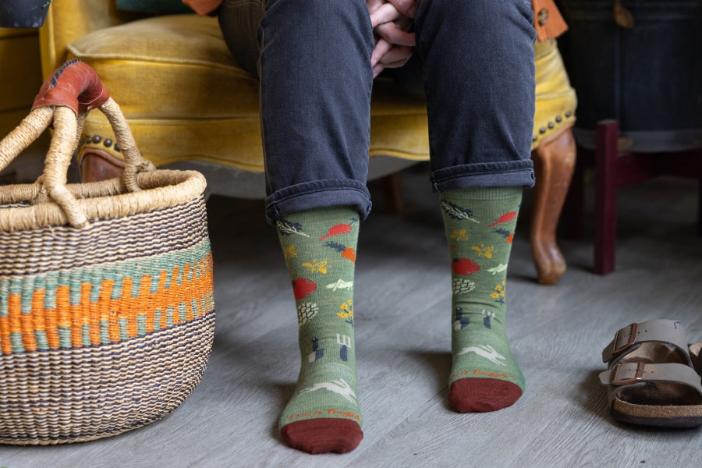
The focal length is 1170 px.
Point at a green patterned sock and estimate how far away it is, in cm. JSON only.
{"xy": [323, 328], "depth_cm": 149.3}
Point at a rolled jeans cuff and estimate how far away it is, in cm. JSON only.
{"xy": [483, 175], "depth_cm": 151.6}
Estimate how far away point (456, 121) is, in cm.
151.2
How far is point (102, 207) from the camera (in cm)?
135.3
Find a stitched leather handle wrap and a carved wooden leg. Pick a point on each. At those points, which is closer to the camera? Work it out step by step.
Stitched leather handle wrap: at (72, 88), depth ≈ 139.1 cm
Carved wooden leg: at (550, 202), depth ≈ 197.2 cm
Comparison: 139.1 < 197.2
Answer: stitched leather handle wrap
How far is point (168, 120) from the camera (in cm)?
174.7
